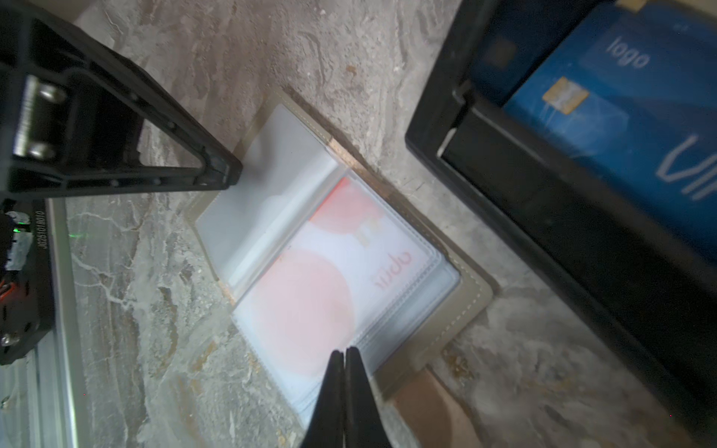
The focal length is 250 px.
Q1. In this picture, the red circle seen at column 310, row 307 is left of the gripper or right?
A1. Left.

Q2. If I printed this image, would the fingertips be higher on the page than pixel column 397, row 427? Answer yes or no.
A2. Yes.

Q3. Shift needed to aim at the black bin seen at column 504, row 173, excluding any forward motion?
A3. 4.9 cm to the right, 6.6 cm up.

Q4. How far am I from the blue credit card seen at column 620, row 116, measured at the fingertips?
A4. ~12.5 cm.

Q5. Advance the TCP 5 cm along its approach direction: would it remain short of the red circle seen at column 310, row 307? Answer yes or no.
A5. No.

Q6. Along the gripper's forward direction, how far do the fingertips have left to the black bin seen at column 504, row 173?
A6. ~1.0 cm.

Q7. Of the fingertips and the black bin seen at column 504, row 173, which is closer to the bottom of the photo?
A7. The fingertips.

